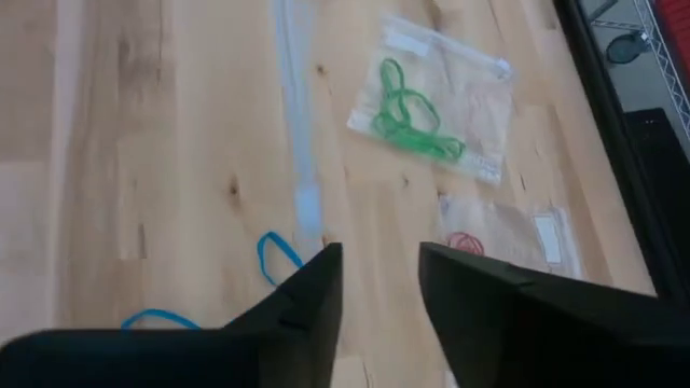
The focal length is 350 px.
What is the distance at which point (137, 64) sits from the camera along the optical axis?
291 mm

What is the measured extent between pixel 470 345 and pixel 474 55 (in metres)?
0.38

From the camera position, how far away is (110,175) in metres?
0.26

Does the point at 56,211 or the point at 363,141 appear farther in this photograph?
the point at 363,141

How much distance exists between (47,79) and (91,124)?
5.0cm

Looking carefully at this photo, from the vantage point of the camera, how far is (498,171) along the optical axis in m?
0.35

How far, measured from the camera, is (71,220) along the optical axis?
0.25m

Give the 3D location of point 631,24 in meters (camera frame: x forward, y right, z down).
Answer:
(1.289, 1.056, -0.641)

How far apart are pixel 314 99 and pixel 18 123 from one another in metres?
0.23

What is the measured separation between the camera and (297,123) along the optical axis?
313 millimetres

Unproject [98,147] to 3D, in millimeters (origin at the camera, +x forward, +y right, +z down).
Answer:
(266, -191, -38)

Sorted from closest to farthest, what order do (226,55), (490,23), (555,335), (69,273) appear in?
(555,335), (69,273), (226,55), (490,23)

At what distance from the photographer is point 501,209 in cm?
34.2

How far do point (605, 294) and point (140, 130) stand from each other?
310 mm

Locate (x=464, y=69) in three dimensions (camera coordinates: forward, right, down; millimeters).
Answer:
(379, 127, -138)

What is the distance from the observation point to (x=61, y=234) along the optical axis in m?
0.24

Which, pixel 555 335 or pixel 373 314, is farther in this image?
pixel 373 314

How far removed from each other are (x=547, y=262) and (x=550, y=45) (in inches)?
10.63

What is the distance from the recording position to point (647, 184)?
381mm

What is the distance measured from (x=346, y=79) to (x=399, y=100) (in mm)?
56

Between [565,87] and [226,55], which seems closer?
[226,55]

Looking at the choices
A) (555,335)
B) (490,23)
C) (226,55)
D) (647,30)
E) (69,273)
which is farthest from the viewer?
(647,30)

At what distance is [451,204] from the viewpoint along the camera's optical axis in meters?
0.33
